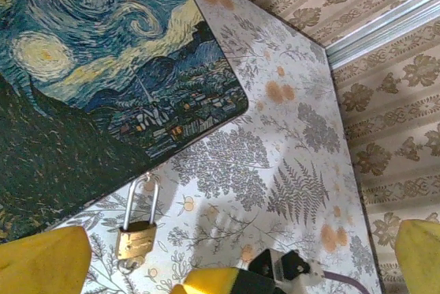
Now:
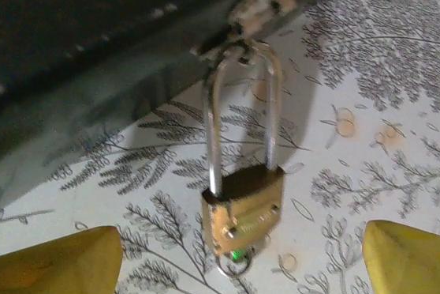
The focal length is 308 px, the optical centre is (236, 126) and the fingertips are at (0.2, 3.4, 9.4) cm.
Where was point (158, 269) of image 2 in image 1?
[89, 271]
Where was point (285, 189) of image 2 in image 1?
[156, 235]
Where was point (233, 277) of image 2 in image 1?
[124, 277]
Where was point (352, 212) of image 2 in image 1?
[188, 249]
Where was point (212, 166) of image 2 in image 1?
[126, 215]
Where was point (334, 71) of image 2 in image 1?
[186, 177]
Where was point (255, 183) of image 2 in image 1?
[142, 227]
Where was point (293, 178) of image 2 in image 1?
[159, 230]
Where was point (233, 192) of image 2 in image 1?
[132, 230]
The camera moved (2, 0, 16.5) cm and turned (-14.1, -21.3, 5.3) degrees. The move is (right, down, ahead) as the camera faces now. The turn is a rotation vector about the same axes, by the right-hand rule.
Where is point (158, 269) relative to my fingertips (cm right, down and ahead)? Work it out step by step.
Match in image 1: (89, 271)
Lens distortion: small
Without the rotation = (89, 271) rotated by (14.1, 21.3, -5.3) degrees = (228, 184)
Shift in y = 184 - 269 = -85 px
Pixels from centre = 184 - 126 = 58 px
Depth = (focal length × move down - pixels from centre × move ahead) / shift = (308 × 0 - 58 × 16.5) / (-85) = (0 - 957) / (-85) = -957 / (-85) = 11.3 cm
Right of the camera = (x - centre x) × depth / focal length = (158 - 236) × 11.3 / 308 = -2.9 cm
Down from the camera = (y - centre y) × depth / focal length = (269 - 126) × 11.3 / 308 = 5.2 cm
Offset = (right, down, depth) - fingertips = (-2.9, 5.2, 11.3) - (0.2, 3.4, 9.4) = (-3.1, 1.8, 1.9) cm
Would closing now pinch that exact spot? no
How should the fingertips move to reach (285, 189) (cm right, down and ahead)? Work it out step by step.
Match in image 1: (156, 235)
Lens distortion: small
Without the rotation = (156, 235) rotated by (14.1, 21.3, -5.3) degrees = (280, 154)
Shift in y = 154 - 189 = -35 px
Pixels from centre = 154 - 126 = 28 px
Depth = (focal length × move down - pixels from centre × move ahead) / shift = (308 × 0 - 28 × 16.5) / (-35) = (0 - 462) / (-35) = -462 / (-35) = 13.2 cm
Right of the camera = (x - centre x) × depth / focal length = (285 - 236) × 13.2 / 308 = 2.1 cm
Down from the camera = (y - centre y) × depth / focal length = (189 - 126) × 13.2 / 308 = 2.7 cm
Offset = (right, down, depth) - fingertips = (2.1, 2.7, 13.2) - (0.2, 3.4, 9.4) = (1.9, -0.7, 3.8) cm
Would closing now pinch that exact spot? no
